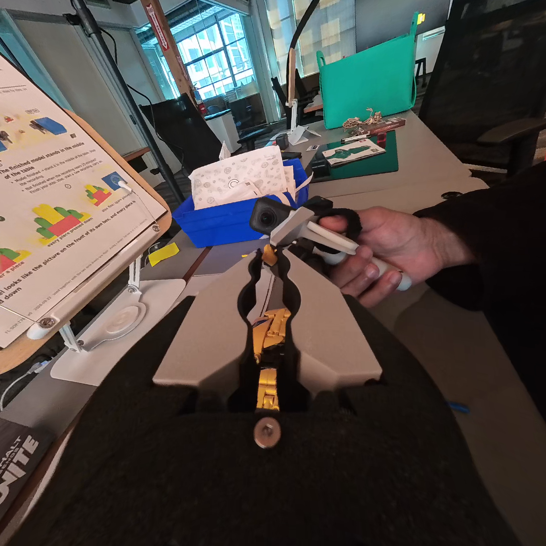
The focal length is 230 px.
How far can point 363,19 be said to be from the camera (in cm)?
467.5

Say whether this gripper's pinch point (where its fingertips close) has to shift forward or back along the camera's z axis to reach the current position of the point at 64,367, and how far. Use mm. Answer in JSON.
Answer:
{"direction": "forward", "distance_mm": 230}

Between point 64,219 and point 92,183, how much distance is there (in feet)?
0.248

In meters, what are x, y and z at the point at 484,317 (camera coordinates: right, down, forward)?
(0.241, 0.051, 0.261)

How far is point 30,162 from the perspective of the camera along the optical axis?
295 mm

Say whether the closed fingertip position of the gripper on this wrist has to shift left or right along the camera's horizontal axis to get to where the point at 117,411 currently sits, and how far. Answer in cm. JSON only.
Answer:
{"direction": "left", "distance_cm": 3.9}

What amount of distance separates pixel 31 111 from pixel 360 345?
0.495m

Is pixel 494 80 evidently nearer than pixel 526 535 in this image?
No

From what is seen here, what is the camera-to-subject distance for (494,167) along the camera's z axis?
89.5 cm

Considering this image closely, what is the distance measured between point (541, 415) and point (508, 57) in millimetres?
1182

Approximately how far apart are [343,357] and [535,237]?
10.79 inches

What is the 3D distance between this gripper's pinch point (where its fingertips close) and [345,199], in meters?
0.484

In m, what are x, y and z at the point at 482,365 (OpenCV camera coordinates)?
(0.207, 0.092, 0.227)

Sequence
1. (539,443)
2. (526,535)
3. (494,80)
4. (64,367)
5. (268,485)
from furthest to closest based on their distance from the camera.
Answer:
(494,80) → (64,367) → (539,443) → (526,535) → (268,485)

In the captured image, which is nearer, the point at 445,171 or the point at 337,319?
the point at 337,319

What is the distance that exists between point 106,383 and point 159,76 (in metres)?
6.768

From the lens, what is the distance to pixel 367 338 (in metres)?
0.076

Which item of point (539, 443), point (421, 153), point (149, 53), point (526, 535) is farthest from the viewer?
point (149, 53)

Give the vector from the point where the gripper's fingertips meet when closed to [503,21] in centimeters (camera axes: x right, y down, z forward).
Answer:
(77.6, -83.4, 61.9)

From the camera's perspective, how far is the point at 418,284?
0.326m

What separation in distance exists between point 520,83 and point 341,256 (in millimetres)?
1116

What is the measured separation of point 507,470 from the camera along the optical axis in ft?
0.563

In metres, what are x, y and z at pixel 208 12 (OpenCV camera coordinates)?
(-1.386, -5.561, 4.888)

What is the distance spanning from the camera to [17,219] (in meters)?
0.268

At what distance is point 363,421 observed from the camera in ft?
0.170

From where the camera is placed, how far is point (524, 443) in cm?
18.0

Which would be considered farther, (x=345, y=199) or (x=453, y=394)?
(x=345, y=199)
